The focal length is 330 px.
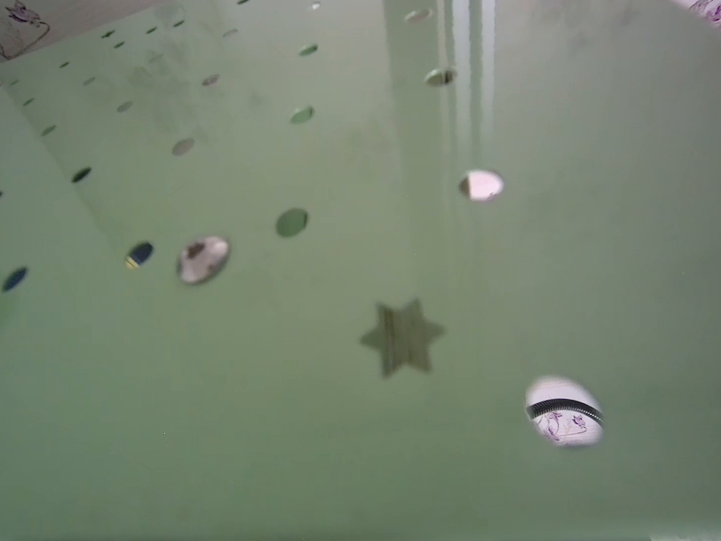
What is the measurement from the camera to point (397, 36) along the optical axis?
79 mm

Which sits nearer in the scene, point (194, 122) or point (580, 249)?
point (580, 249)

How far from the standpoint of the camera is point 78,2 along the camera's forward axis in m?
0.261

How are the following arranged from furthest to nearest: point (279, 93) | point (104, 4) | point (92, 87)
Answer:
point (104, 4)
point (92, 87)
point (279, 93)

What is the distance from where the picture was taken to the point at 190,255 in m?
0.055

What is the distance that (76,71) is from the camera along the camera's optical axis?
0.126 meters

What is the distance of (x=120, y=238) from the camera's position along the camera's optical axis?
0.202ft

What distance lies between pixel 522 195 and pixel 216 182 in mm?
54

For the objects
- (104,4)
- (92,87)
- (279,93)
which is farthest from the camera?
(104,4)

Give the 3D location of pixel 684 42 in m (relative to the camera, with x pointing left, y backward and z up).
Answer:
(-0.054, -0.059, 0.036)

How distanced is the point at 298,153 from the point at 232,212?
0.016 meters

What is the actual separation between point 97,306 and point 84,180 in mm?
42

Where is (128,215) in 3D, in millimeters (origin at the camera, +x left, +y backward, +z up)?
(48, -65, 11)

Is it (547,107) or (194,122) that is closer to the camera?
(547,107)

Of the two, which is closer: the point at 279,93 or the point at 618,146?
the point at 618,146

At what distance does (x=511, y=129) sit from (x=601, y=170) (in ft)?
0.047

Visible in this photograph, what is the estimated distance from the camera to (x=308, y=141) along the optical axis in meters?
0.064

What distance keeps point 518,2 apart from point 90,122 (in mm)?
121

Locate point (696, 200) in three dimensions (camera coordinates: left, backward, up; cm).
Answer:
(-4.1, -4.3, 0.8)

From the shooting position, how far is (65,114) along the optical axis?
0.336 feet

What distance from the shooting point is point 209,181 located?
6.4cm

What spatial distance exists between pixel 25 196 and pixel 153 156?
1.47 inches

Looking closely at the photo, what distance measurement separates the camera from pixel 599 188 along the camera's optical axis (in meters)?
0.046
